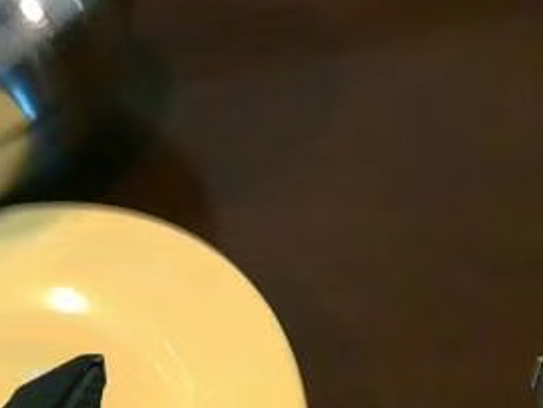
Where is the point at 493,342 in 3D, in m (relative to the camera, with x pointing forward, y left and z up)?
(0.217, -0.059, -0.037)

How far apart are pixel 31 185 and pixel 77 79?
4.3 cm

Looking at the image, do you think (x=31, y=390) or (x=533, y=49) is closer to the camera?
(x=31, y=390)

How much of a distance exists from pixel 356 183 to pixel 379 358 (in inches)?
3.07

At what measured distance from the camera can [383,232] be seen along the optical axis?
25.8 cm

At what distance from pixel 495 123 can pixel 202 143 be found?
0.107 meters

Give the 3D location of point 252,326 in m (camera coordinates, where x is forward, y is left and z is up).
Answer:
(0.211, 0.005, -0.032)

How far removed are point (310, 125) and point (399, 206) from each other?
0.060 meters

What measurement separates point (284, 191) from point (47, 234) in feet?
0.266

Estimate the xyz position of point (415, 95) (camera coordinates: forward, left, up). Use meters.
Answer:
(0.315, -0.054, 0.040)

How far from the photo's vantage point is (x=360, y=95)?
321mm

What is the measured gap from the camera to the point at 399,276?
0.242 meters

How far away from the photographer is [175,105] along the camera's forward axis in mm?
335

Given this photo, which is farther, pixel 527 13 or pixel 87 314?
pixel 527 13

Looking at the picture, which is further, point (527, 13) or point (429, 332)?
point (527, 13)

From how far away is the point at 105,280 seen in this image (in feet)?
0.805

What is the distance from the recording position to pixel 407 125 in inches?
11.86

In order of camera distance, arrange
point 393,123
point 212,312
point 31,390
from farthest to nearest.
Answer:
1. point 393,123
2. point 212,312
3. point 31,390

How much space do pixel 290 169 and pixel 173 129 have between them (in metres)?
0.056

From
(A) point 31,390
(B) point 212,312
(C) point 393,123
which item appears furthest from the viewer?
(C) point 393,123

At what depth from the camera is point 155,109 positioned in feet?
1.096

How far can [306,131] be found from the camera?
31.0 centimetres

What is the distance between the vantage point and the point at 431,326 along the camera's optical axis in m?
0.224
